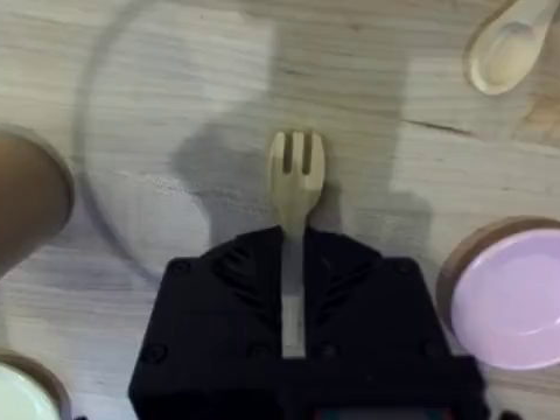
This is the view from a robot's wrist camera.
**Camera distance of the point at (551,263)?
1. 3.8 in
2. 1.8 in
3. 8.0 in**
3. 8.0 in

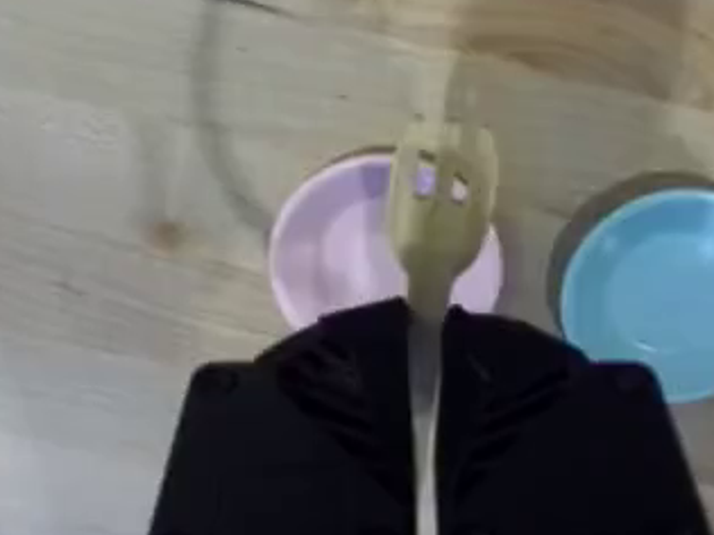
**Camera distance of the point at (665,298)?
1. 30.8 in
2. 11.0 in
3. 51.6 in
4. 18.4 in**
2. 11.0 in

